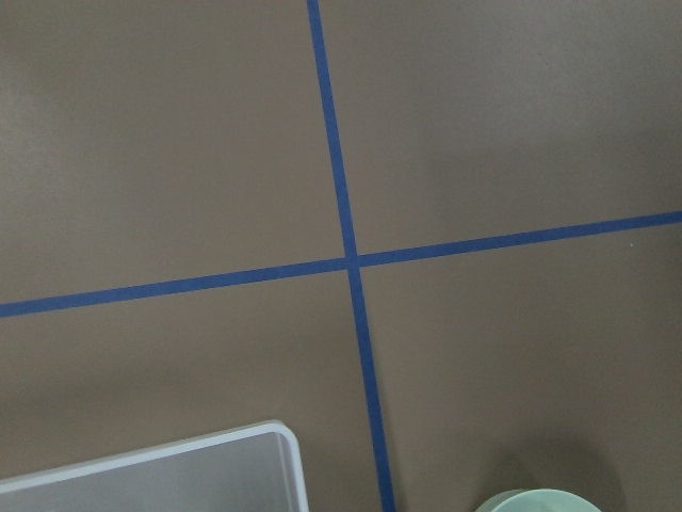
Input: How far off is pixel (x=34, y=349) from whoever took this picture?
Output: 36.5 cm.
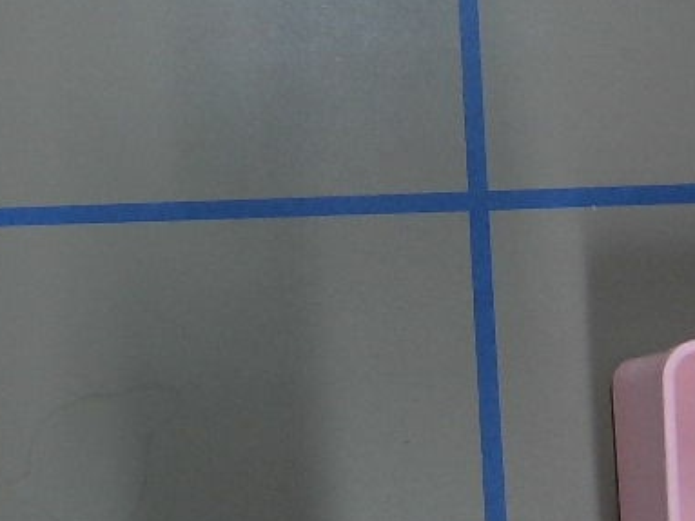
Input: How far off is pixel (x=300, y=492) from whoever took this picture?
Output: 41.8 cm.
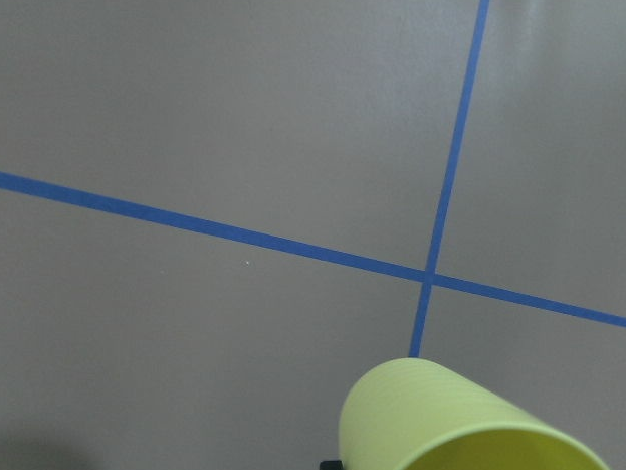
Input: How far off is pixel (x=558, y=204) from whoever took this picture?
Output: 44.5 cm.
